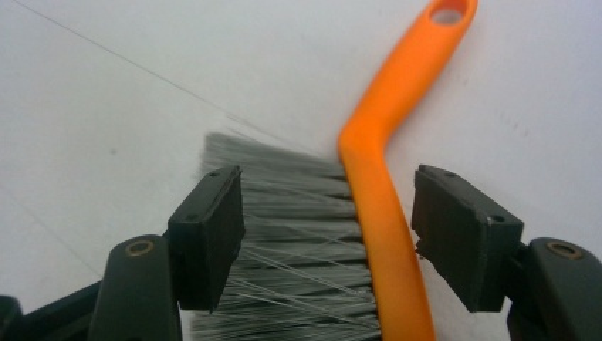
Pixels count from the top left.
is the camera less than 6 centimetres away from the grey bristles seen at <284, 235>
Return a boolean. false
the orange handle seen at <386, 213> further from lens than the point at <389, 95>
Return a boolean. false
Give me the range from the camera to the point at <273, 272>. Maybe 10.2 centimetres.
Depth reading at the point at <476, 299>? Depth: 6.9 centimetres.
